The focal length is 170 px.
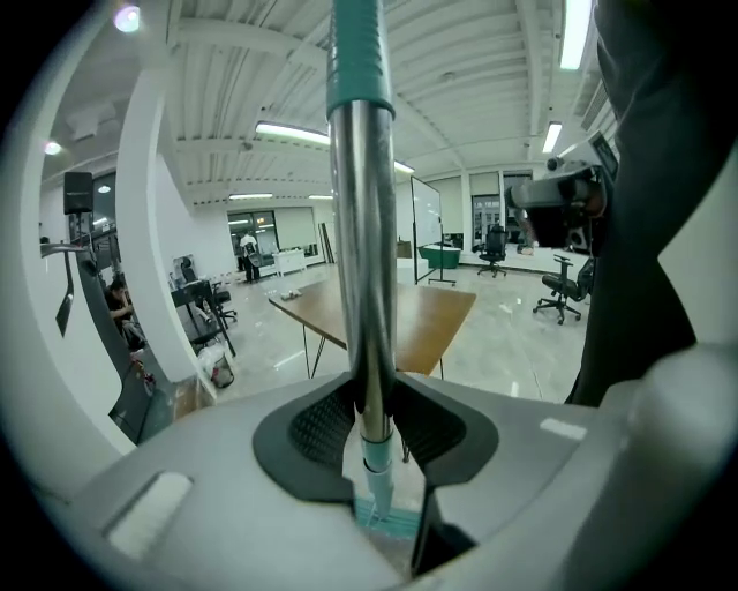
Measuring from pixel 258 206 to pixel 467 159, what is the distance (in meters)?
6.004

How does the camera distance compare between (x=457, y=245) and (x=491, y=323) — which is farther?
(x=457, y=245)

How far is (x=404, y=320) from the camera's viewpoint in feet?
2.020

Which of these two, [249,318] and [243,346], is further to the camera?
[249,318]

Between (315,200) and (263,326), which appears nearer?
(263,326)

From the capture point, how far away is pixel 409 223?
200.94 inches

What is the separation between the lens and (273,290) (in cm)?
400.0

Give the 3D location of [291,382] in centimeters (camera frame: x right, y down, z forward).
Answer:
(-67.7, 78.0, 127.3)

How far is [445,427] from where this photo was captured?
0.199 ft

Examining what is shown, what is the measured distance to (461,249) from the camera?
458.9cm

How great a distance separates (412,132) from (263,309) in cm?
420.3

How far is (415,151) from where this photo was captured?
3.217 m

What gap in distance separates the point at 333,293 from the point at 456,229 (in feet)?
15.730

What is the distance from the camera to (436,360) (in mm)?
402

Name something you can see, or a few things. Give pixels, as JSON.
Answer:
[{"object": "silver handle", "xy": [366, 266]}]

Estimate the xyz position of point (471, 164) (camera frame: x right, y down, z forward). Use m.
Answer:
(2.593, -3.286, 3.596)

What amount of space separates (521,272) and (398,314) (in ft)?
15.713

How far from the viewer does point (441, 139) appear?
2488 mm
